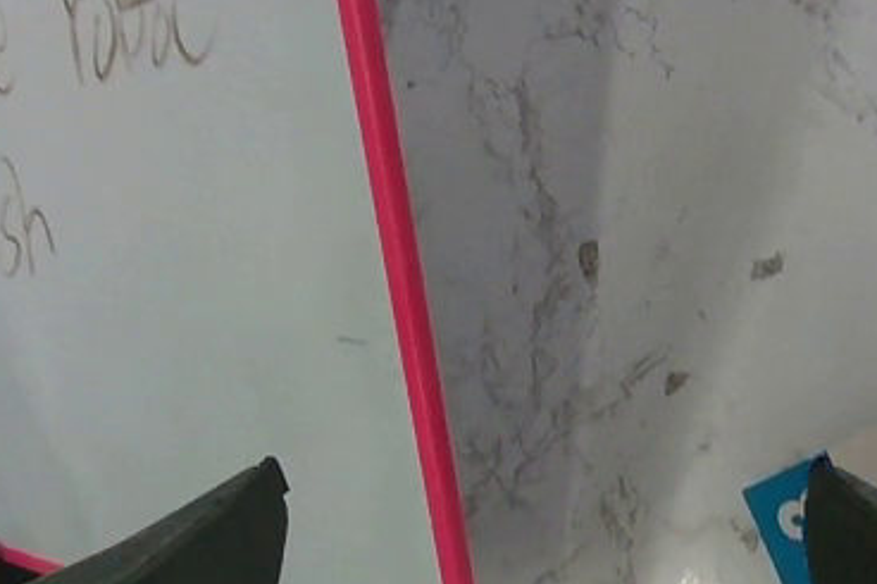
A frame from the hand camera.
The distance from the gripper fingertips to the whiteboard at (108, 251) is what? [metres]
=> The gap is 0.161 metres.
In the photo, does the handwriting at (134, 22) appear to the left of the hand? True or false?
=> True.
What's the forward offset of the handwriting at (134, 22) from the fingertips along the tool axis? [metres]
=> The handwriting at (134, 22) is 0.117 metres ahead.
